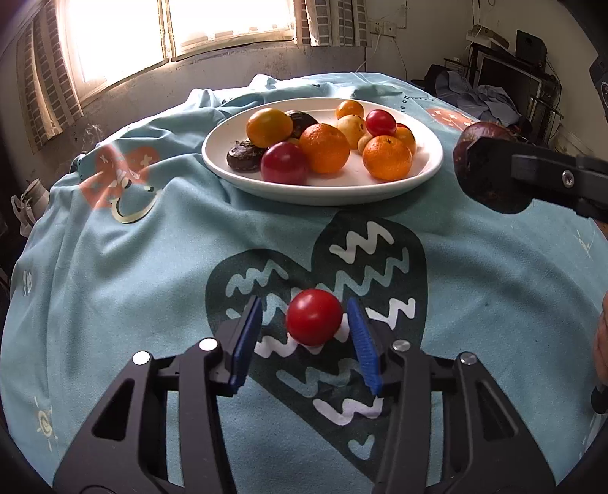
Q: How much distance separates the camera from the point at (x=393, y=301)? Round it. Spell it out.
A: thirteen centimetres
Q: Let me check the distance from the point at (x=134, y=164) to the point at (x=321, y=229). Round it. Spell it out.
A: twenty-six centimetres
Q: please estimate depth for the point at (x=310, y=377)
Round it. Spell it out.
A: eleven centimetres
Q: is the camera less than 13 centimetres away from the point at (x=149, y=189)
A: no
